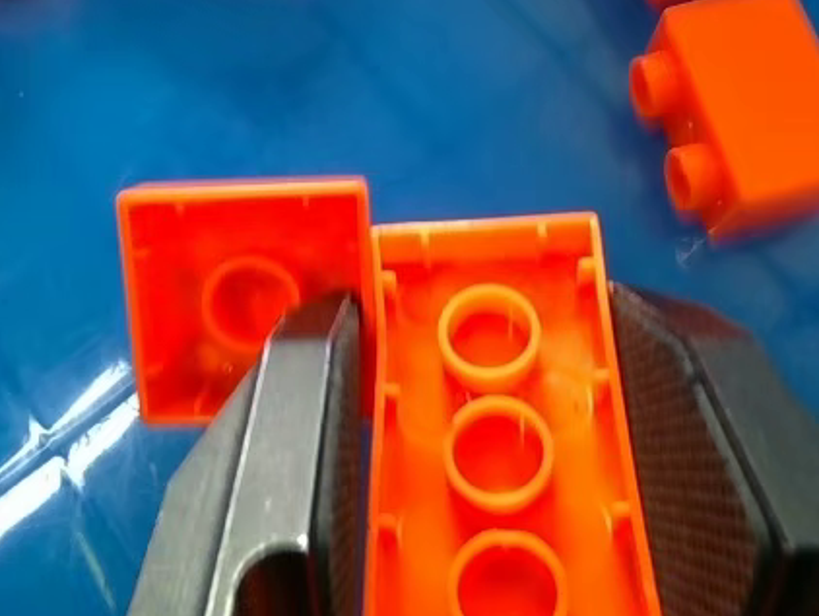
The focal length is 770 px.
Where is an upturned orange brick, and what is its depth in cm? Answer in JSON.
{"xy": [505, 502], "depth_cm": 8.5}
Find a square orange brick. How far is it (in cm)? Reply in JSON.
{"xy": [216, 290], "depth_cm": 10.5}
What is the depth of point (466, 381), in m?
0.094
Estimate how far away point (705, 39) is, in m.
0.112
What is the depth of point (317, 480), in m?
0.067
